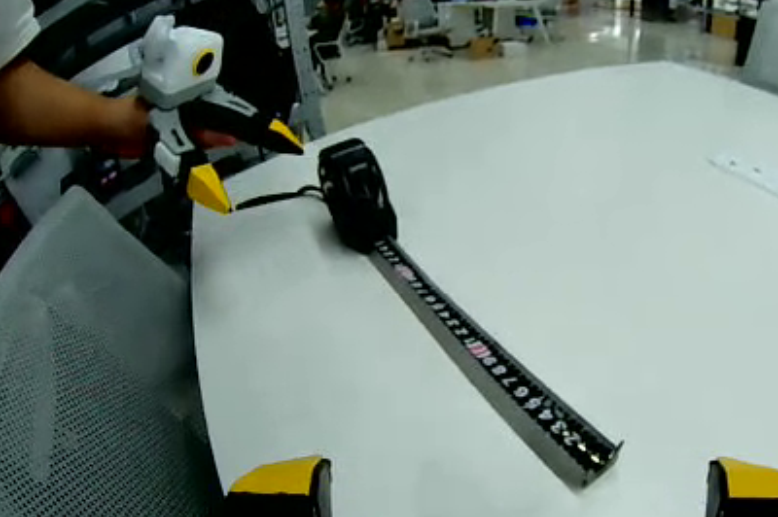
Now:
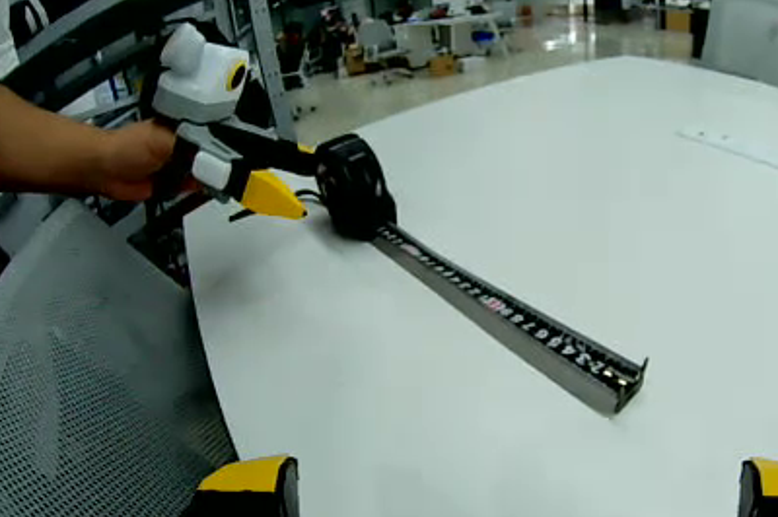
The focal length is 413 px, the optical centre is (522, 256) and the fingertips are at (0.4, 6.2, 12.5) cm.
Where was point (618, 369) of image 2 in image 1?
[592, 445]
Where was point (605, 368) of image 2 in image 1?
[580, 441]
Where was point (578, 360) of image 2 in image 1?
[553, 428]
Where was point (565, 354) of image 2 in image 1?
[540, 420]
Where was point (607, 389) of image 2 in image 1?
[577, 465]
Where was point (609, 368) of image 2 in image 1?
[584, 441]
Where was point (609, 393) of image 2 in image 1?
[578, 469]
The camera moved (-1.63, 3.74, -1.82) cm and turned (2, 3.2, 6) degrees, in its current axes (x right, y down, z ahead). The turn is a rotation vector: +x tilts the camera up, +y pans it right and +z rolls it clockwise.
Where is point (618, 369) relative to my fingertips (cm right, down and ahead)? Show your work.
Match in image 1: (592, 445)
Lens distortion: too large to triangulate
Depth ≈ 20.3 cm
Right of the camera ≈ 4.9 cm
Down from the camera ≈ 5.8 cm
From the fingertips = (right, down, depth) - fingertips = (4.9, 5.8, 20.3) - (0.4, 6.2, 12.5) = (4.5, -0.4, 7.8) cm
Between the fingers? no
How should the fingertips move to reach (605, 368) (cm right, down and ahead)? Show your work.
Match in image 1: (580, 441)
Lens distortion: too large to triangulate
Depth ≈ 20.6 cm
Right of the camera ≈ 4.3 cm
Down from the camera ≈ 5.8 cm
From the fingertips = (right, down, depth) - fingertips = (4.3, 5.8, 20.6) - (0.4, 6.2, 12.5) = (3.9, -0.4, 8.1) cm
Between the fingers? no
